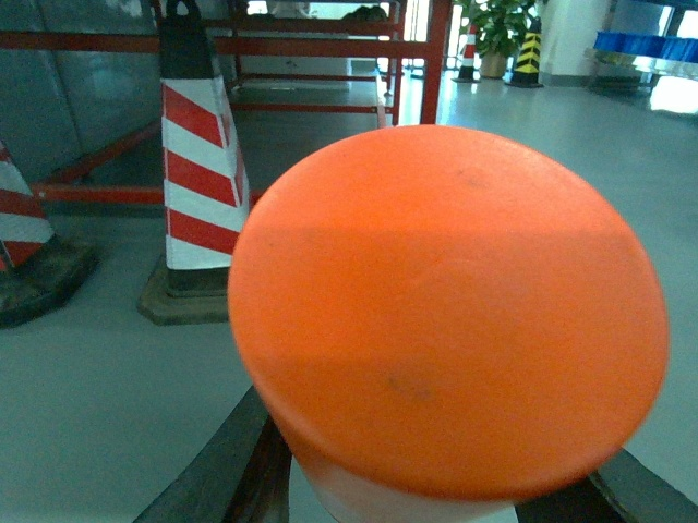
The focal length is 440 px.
The capacitor near (x=447, y=306) is how far from the surface at (x=207, y=153)?
(1) 38.1 in
(2) 69.4 in
(3) 11.5 in
(4) 20.9 in
1
What's the range from the camera to the capacitor near (x=447, y=306)?
(1) 1.4 in
(2) 2.7 in
2
So how far away from us is the surface at (x=590, y=228) in this picture?
(1) 1.6 in
(2) 0.5 in
(3) 2.9 in
(4) 0.9 in
3
Which is nearer in depth, the surface at (x=348, y=396) or the surface at (x=29, y=218)?
(1) the surface at (x=348, y=396)
(2) the surface at (x=29, y=218)
1
Out of the surface at (x=485, y=507) and the surface at (x=207, y=153), which is closer in?
(1) the surface at (x=207, y=153)
(2) the surface at (x=485, y=507)
2
